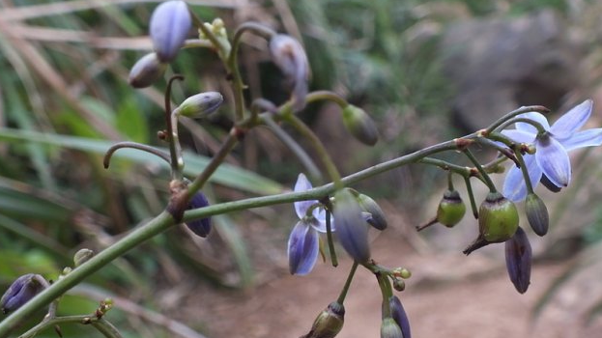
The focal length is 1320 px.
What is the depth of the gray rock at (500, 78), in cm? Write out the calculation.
Endpoints: (442, 81), (574, 50)
Actual span ≈ 10.8 cm
Span in the image = sqrt((574 - 442)^2 + (81 - 50)^2) = 136 px
Depth = focal length * actual span / span in the image = 1320 * 10.8 / 136 = 104.8 cm
